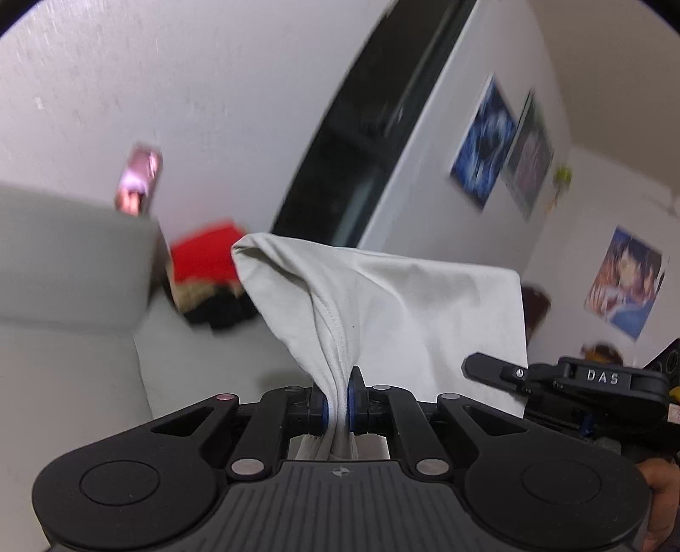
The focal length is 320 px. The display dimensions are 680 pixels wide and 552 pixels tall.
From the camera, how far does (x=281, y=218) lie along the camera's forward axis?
93.4 centimetres

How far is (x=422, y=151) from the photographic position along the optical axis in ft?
3.63

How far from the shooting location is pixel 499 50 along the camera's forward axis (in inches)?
39.98

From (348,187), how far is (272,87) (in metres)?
0.46

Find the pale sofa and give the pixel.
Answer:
(64,263)

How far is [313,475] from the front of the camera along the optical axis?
2.27 inches

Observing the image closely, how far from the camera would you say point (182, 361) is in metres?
0.47

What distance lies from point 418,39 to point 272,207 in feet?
2.75

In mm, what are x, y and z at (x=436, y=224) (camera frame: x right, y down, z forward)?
(430, -343, 1361)

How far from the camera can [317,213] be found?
103.0 cm

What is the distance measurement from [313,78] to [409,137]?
0.48 meters

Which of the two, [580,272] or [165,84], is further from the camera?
[580,272]

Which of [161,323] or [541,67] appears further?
[541,67]

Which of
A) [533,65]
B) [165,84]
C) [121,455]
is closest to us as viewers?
[121,455]

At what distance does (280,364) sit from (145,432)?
465mm

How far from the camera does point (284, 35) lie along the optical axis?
58.7 cm

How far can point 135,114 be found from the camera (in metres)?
0.49

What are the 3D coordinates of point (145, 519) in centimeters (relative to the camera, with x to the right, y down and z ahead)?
(-3.5, 4.0, 3.8)

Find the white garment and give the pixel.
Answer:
(383, 305)
